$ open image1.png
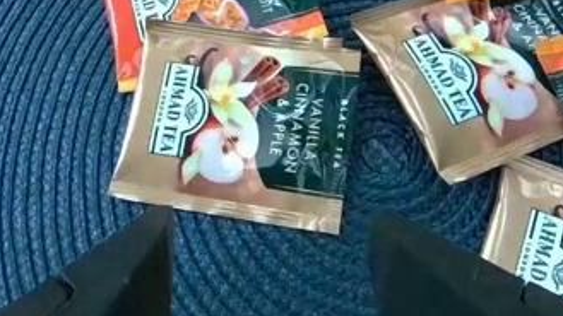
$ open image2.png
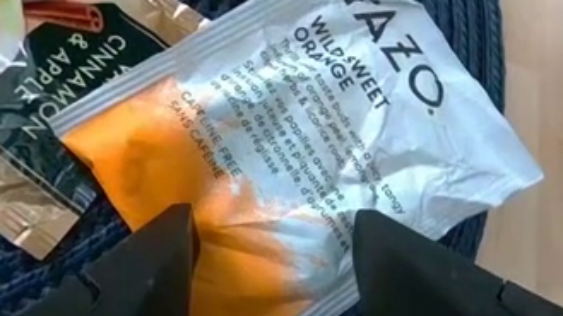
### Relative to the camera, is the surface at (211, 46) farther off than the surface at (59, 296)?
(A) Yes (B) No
A

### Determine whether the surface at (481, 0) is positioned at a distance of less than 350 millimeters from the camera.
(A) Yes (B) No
A

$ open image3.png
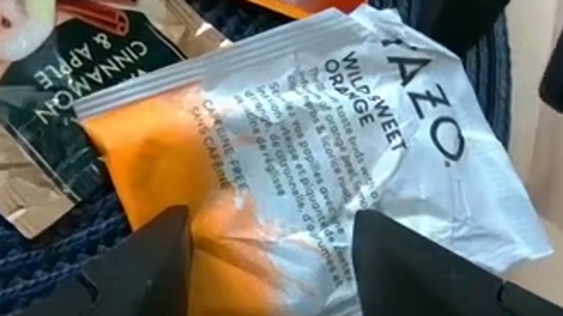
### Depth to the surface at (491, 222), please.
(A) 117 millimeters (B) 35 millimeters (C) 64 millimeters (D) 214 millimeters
A

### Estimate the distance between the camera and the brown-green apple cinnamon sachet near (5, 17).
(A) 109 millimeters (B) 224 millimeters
A

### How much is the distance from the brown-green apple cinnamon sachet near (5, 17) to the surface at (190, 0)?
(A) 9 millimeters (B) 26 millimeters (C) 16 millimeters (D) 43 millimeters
D

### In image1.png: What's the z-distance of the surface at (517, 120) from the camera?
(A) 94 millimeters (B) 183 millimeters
B

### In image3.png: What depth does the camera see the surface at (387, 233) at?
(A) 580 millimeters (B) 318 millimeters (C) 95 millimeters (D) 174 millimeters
C

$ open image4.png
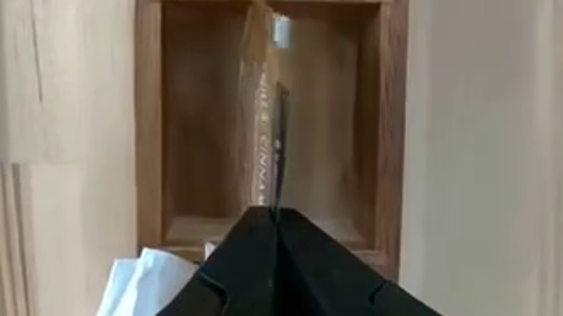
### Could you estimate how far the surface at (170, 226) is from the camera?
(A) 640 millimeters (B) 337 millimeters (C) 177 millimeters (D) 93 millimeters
C

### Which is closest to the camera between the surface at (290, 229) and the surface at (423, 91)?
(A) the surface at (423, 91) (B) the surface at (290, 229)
B

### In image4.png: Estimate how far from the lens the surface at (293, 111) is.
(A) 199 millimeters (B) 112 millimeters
A

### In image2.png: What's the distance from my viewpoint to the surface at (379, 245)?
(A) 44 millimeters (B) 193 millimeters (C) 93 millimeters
C

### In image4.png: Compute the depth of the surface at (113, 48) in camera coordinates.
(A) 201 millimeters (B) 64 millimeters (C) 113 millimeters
A

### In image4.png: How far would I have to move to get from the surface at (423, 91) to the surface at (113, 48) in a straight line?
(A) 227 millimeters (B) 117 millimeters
B

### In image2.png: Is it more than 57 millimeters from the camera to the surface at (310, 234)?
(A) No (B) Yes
B

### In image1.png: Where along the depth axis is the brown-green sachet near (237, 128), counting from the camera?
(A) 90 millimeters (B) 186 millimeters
B

